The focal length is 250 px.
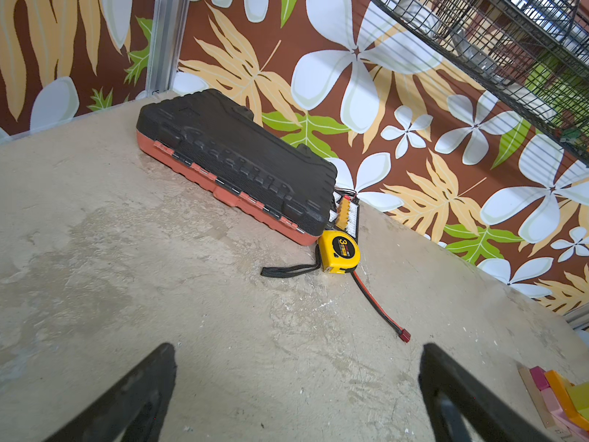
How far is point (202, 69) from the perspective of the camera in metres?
0.51

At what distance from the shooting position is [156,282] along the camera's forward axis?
0.731 feet

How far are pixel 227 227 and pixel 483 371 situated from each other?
40.4cm

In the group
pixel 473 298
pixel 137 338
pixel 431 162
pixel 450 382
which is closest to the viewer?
pixel 450 382

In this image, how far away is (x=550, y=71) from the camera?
0.41 metres

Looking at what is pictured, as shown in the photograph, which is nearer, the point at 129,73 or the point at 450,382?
the point at 450,382

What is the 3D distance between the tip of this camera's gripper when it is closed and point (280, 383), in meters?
0.14

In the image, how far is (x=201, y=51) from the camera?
1.605 feet

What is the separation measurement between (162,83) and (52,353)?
1.625 feet

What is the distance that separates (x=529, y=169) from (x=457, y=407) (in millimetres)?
645

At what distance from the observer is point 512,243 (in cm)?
61.1

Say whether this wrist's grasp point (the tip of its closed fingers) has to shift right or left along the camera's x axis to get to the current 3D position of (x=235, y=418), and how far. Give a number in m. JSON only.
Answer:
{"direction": "left", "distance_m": 0.044}

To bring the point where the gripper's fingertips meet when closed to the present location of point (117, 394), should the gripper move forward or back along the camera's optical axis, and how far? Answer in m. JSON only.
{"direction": "back", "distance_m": 0.025}

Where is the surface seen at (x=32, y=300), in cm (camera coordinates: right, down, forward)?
(-18.2, 5.2, 17.5)

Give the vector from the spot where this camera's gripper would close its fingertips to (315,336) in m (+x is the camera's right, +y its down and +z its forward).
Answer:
(0.021, 0.063, 0.166)

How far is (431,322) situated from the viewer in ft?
1.22

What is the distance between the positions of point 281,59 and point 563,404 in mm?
663

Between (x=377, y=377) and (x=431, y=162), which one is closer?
(x=377, y=377)

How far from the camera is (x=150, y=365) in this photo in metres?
0.08

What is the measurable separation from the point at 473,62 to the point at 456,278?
378 mm

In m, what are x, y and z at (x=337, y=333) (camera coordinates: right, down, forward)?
(0.048, 0.117, 0.277)

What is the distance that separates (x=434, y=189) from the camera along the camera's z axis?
56.7 centimetres

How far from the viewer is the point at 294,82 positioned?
494 millimetres

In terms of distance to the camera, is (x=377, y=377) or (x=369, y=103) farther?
(x=369, y=103)

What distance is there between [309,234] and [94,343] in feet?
0.76

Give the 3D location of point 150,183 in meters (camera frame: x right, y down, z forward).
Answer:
(-0.172, -0.042, 0.298)

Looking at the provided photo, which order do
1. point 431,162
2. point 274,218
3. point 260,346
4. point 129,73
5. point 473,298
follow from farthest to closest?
point 431,162 → point 473,298 → point 129,73 → point 274,218 → point 260,346
